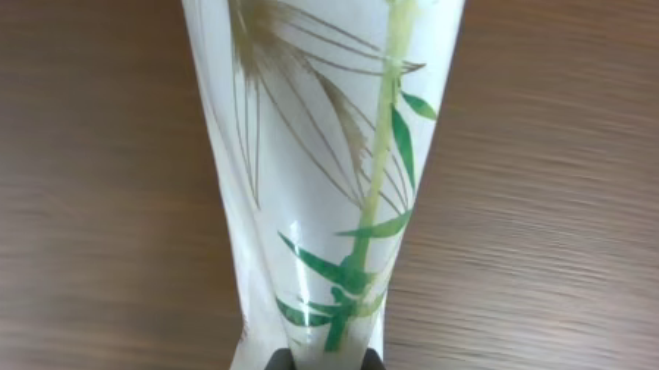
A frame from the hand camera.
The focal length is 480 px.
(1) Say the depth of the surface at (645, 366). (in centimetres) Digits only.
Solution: 14.1
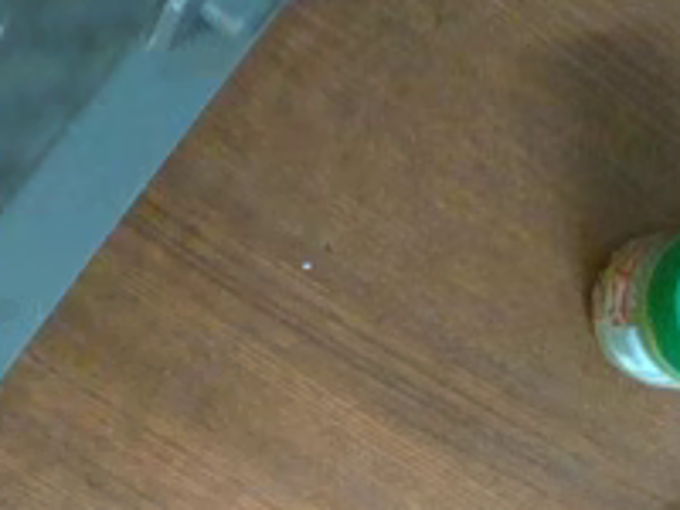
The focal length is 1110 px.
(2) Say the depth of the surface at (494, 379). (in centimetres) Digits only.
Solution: 47.5
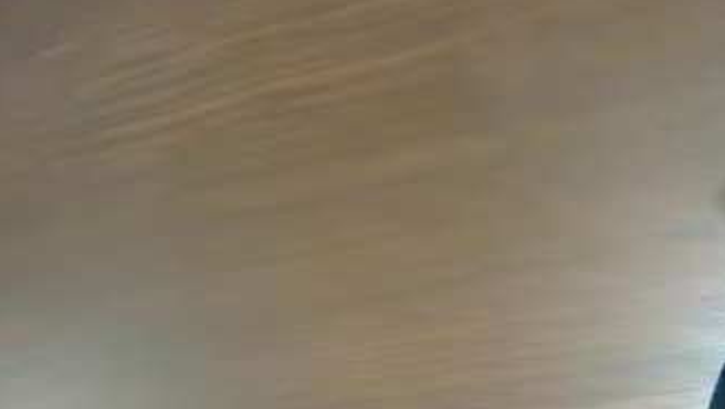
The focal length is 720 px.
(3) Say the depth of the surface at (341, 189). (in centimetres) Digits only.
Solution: 29.0
